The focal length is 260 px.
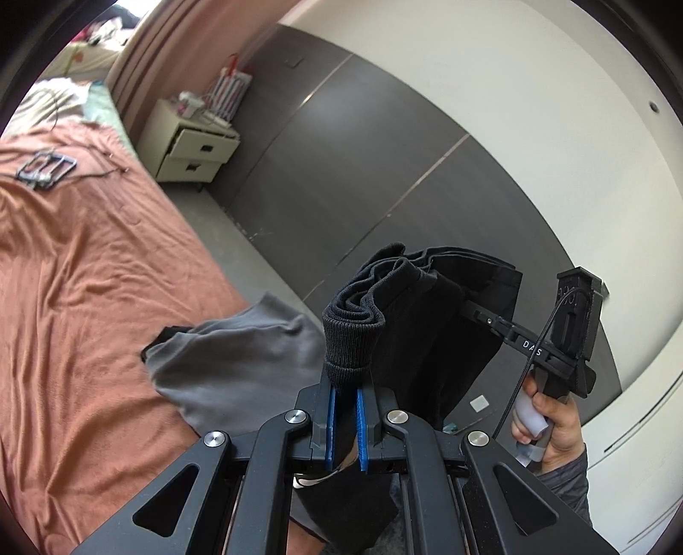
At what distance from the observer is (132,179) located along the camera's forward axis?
16.52 inches

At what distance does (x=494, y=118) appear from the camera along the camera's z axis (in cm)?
81.9

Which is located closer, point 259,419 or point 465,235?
point 259,419

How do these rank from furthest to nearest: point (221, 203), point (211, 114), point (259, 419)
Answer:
1. point (221, 203)
2. point (211, 114)
3. point (259, 419)

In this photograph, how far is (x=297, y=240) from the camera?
1272 millimetres

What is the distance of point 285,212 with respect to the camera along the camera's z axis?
1.25 m

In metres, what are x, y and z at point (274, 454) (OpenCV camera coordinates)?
(-0.019, 0.044, 0.063)

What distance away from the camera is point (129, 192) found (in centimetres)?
38.8

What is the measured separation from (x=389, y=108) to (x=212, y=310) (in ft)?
3.60

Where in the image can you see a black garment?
[410,325]

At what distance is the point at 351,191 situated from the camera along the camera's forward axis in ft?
3.66

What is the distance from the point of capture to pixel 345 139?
1.05m

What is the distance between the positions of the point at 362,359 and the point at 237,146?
146.0 cm

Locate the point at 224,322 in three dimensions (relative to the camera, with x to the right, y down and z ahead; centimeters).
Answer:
(-16.7, 3.7, 34.2)

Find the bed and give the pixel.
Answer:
(77, 278)

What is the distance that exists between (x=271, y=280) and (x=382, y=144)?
2.770 ft

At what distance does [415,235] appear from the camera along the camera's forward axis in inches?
43.15

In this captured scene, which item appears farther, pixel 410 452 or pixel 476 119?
pixel 476 119

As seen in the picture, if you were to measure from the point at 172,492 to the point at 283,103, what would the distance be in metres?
1.47
